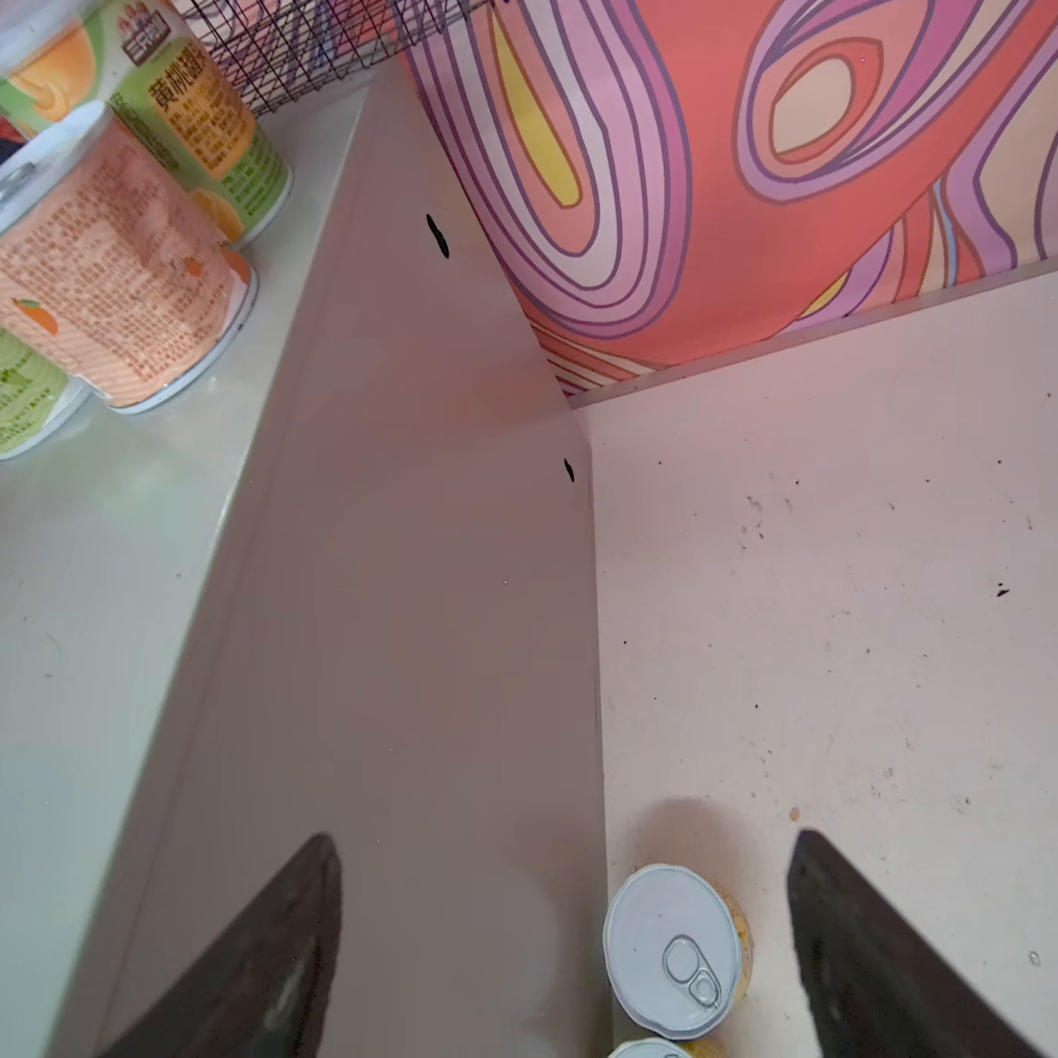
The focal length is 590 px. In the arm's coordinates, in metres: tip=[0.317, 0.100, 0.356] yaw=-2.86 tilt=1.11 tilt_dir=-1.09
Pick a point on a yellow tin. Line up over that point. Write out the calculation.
Yellow tin: at (671, 952)
Where the gripper would land: (760, 938)
Offset right in the picture ≈ -0.042 m
Offset up in the picture ≈ -0.006 m
Picture right, in the arm's axes = (cos(yaw), sin(yaw)) = (cos(-2.86), sin(-2.86)) = (-0.961, -0.278)
Picture up, in the arm's axes = (-sin(yaw), cos(yaw)) = (0.278, -0.961)
Move = offset right × picture right + offset up × picture up = -0.042 × (-0.961, -0.278) + (-0.006) × (0.278, -0.961) = (0.039, 0.017) m
Goal = tip + move = (0.317, 0.100) + (0.039, 0.017) = (0.356, 0.117) m
Distance to move = √(0.039² + 0.017²) = 0.043 m
Lined up already (within 0.02 m)? 0.043 ≥ 0.02, so no
